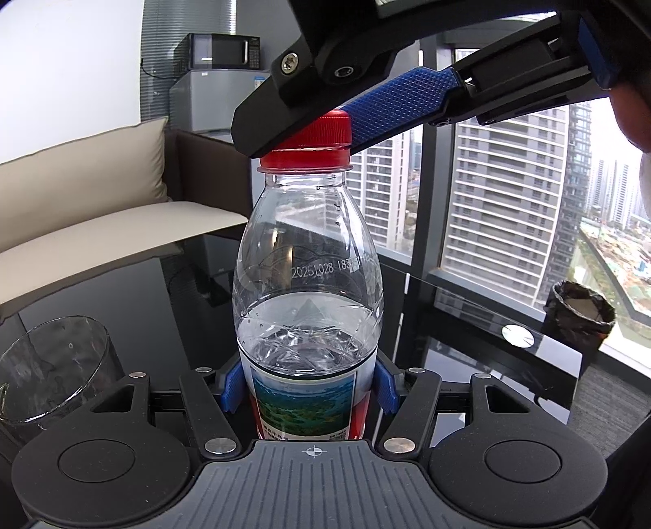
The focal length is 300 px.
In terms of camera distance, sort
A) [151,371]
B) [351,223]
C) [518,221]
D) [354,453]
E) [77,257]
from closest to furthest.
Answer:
1. [354,453]
2. [351,223]
3. [151,371]
4. [77,257]
5. [518,221]

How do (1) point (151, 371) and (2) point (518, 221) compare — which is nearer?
(1) point (151, 371)

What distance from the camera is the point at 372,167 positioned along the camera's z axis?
1.456 metres

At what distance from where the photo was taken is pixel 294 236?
0.087 meters

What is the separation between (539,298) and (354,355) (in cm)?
140.9

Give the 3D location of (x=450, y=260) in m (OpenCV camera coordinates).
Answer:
(0.674, -0.101, 1.419)

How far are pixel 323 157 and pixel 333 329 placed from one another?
0.052 metres

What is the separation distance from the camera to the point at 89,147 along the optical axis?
2.887 ft

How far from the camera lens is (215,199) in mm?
1122

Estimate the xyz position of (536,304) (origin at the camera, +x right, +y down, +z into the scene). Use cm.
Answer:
(101.2, 11.0, 111.6)

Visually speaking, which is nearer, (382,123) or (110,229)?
(382,123)

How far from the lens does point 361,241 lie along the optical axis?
94mm

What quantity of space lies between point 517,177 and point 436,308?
1.093 metres

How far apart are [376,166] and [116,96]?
1460 millimetres

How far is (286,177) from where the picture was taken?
0.085m

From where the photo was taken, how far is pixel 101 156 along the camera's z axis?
0.928m

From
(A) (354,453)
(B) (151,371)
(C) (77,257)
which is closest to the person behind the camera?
(A) (354,453)

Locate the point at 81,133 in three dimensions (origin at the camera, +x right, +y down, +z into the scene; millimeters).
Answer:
(-1213, -763, 1070)

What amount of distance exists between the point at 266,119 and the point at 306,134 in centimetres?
1.2

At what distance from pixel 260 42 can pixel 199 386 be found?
217.5 centimetres

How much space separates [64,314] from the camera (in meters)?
0.298

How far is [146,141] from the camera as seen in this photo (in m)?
1.068
